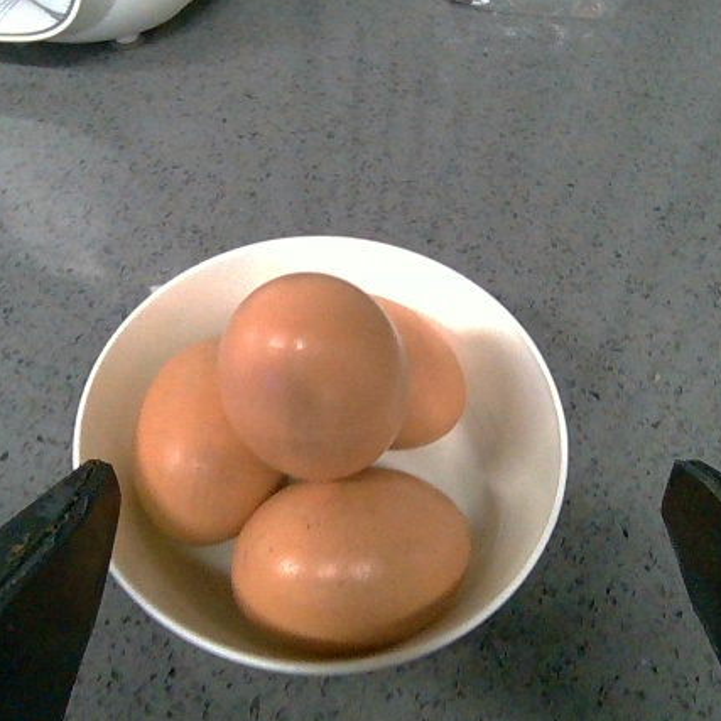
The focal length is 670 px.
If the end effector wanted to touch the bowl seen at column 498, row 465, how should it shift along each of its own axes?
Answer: 39 millimetres right, 52 millimetres down, 62 millimetres forward
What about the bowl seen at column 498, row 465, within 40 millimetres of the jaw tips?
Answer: no
